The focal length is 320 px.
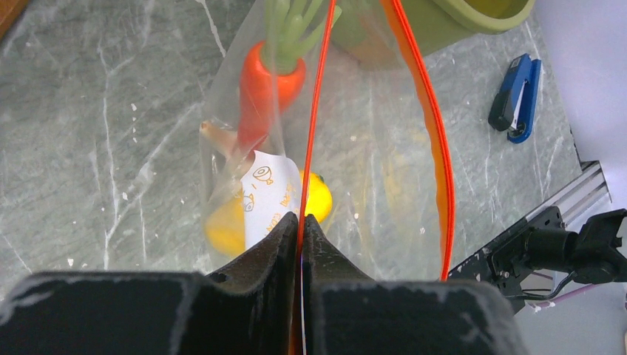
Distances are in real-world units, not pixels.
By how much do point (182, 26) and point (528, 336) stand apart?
25.56 inches

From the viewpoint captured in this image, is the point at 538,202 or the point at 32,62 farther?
the point at 538,202

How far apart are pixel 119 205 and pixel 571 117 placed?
800mm

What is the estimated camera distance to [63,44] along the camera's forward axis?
27.1cm

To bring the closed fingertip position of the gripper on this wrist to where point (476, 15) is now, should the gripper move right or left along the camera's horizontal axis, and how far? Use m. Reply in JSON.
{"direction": "right", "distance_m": 0.138}

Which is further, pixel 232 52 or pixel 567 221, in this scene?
pixel 567 221

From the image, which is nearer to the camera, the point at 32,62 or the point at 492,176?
the point at 32,62

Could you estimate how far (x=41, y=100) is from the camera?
26.2 centimetres

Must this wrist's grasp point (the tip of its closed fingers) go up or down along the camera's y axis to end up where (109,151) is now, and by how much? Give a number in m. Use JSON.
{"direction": "up", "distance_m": 0.042}

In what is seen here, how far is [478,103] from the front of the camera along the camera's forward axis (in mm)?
496

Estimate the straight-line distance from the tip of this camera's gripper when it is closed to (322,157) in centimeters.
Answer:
22.7

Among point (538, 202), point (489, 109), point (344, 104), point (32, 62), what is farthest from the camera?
point (538, 202)

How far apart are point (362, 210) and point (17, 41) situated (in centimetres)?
36.2

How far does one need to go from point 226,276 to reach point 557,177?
26.86 inches

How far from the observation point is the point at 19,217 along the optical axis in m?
0.251

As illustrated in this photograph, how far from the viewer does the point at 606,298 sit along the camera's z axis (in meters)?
0.614

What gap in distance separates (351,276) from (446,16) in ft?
0.855

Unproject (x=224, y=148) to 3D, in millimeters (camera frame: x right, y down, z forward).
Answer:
(-89, -32, 323)

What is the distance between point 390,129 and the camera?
41.7 centimetres

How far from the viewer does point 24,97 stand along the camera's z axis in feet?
0.844

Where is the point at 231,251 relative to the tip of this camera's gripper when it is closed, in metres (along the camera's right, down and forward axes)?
(-0.072, 0.052, 0.159)

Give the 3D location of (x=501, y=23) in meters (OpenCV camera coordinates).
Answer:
(0.158, -0.131, 0.264)

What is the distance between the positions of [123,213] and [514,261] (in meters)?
0.532

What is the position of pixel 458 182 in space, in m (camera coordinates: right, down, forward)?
(0.212, 0.004, 0.463)

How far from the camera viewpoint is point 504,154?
51.4cm

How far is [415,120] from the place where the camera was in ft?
1.435

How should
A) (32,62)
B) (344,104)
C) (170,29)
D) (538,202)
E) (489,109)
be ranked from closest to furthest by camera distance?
(32,62)
(170,29)
(344,104)
(489,109)
(538,202)
